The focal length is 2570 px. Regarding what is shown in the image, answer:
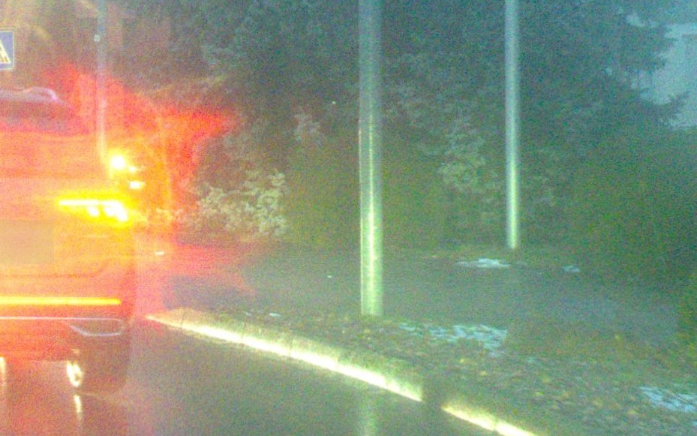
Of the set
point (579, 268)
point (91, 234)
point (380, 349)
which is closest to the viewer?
point (91, 234)

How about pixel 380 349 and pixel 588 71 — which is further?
pixel 588 71

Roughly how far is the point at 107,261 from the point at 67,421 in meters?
0.80

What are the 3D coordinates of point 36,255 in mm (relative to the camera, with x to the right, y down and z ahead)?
(-1533, 182, 12588)

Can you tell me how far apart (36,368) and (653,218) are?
9809 mm

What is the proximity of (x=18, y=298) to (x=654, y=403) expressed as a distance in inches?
131

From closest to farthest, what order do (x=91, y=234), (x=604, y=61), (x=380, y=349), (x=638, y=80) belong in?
(x=91, y=234)
(x=380, y=349)
(x=604, y=61)
(x=638, y=80)

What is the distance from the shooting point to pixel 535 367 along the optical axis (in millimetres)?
15131

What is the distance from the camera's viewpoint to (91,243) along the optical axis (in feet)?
41.4

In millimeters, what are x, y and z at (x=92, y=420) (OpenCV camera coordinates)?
(-1260, 991, 12676)

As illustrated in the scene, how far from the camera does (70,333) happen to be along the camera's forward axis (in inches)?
494

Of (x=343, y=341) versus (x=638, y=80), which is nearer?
(x=343, y=341)

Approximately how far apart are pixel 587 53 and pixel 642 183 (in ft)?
24.6

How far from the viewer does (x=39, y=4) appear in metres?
49.6

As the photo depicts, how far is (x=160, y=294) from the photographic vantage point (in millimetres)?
12754

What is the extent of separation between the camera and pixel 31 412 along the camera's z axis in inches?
489

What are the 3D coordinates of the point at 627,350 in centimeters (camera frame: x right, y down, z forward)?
(169, 80, 1568)

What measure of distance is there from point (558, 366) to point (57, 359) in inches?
154

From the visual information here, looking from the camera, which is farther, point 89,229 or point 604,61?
point 604,61

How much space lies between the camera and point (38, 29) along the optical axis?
163ft

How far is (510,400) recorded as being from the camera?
42.2 ft

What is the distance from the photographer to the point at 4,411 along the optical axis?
12456 millimetres

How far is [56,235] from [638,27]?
16.1 meters
